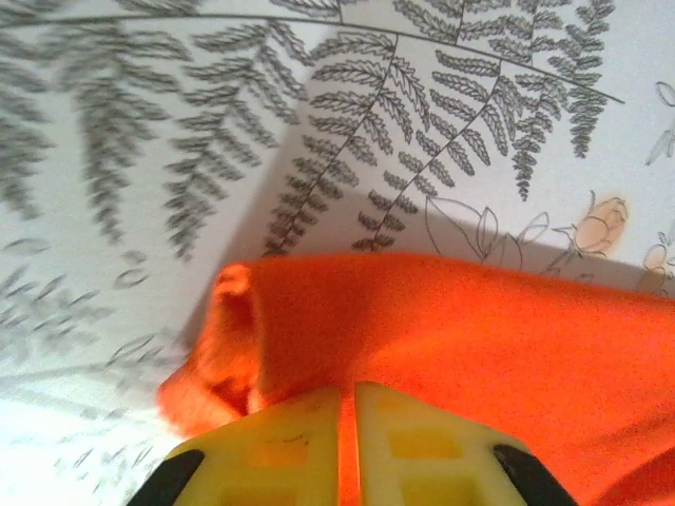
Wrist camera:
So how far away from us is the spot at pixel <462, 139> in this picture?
0.091 m.
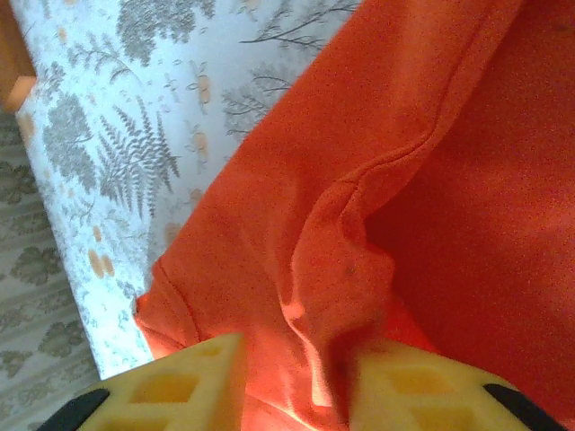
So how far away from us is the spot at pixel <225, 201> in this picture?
0.202 m.
